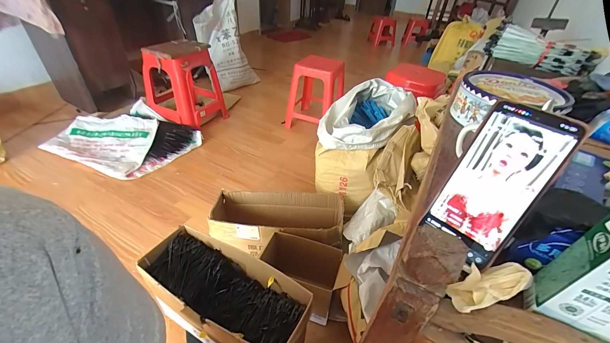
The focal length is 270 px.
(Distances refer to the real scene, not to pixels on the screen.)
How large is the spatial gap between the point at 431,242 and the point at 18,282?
27.3 cm

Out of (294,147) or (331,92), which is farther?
(331,92)

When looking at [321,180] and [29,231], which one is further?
[321,180]

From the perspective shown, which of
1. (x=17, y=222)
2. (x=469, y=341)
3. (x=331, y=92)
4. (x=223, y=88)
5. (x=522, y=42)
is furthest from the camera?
(x=223, y=88)

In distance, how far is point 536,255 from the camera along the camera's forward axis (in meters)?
0.276

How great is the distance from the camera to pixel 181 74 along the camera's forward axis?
1.713m

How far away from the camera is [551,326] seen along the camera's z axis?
0.755 ft

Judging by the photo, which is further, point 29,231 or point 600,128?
point 600,128

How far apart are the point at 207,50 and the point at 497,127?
199.4 centimetres

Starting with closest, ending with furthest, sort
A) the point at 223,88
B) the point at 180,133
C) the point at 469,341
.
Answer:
the point at 469,341 < the point at 180,133 < the point at 223,88

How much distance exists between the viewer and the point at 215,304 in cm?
60.2

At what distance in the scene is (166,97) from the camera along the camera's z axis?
2.093 metres

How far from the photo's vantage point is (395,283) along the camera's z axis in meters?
0.263

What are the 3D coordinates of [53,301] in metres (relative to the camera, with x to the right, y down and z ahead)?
(-0.139, 0.072, 0.150)

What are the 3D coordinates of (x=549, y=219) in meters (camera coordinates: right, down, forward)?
(0.229, 0.045, 0.255)

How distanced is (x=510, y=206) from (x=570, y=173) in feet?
0.503

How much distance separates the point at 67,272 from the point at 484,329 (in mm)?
336

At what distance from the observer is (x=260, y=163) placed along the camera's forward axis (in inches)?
63.93

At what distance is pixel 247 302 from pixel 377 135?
631 millimetres

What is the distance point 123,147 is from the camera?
1.683 m

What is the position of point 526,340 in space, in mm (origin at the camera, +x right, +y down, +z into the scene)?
(195, 149, 239)

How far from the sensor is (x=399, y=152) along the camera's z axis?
0.921 m

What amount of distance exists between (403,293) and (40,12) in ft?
8.841
